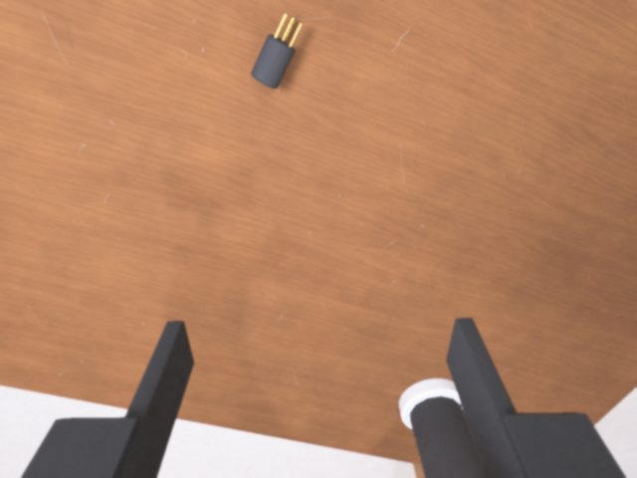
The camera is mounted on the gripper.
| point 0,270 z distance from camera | 43.0 cm |
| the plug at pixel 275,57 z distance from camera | 31.4 cm |
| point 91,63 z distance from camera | 33.4 cm |
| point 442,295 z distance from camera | 47.3 cm |
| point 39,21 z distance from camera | 31.8 cm |
